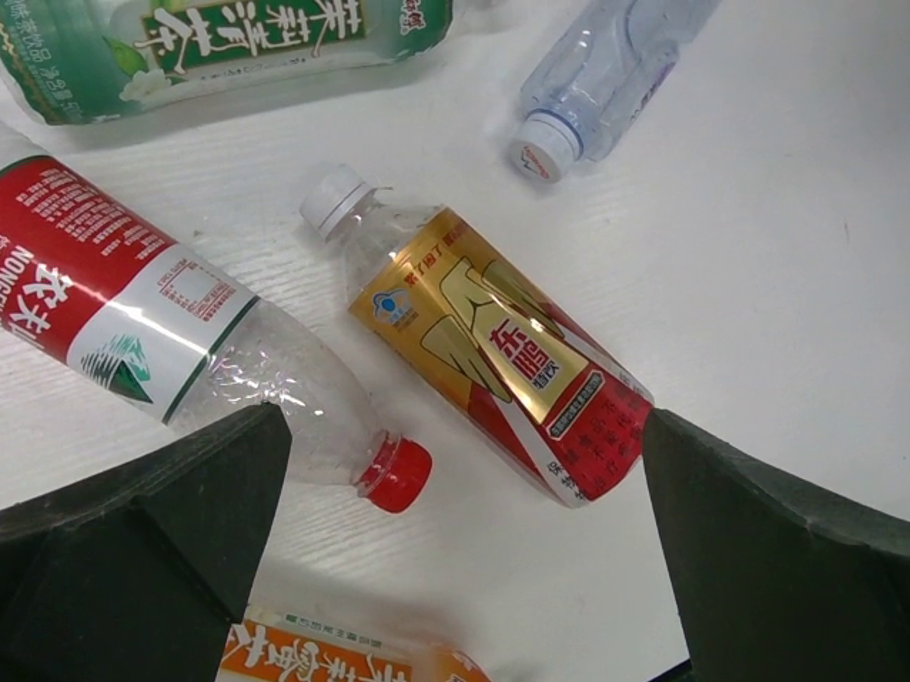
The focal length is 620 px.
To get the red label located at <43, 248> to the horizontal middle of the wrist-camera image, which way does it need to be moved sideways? Right
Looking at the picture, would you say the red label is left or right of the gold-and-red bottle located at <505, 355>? Left
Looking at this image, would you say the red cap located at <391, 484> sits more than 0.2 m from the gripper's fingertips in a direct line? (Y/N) N
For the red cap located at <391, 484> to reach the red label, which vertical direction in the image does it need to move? Up
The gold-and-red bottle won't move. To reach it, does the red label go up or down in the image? Down
